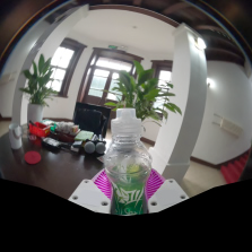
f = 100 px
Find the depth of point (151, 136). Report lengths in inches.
Looks like 130.2 in.

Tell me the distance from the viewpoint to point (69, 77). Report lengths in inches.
Somewhere near 106.8 in.

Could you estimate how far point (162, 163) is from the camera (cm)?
The camera is 117.6 cm from point (162, 163).

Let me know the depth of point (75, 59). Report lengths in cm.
Close to 254.9 cm.

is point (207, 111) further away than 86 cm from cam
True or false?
true

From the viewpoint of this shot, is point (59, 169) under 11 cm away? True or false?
false

